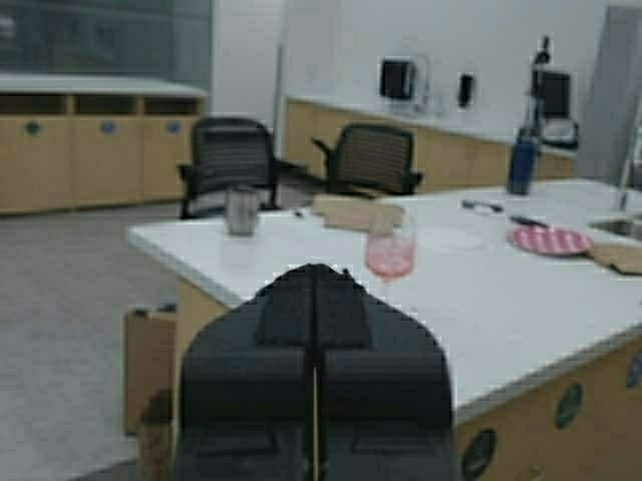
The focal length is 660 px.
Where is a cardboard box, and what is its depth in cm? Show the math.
Position in the image: (150, 330)
Opposite edges: (124, 371), (173, 371)
Apparent size = 173 - 124 = 49 px
True size: about 14.9 cm
Distance = focal length * true size / apparent size = 660 * 14.9 / 49 = 200.7 cm
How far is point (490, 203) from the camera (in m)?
2.07
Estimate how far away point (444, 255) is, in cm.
152.8
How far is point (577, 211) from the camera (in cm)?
211.8
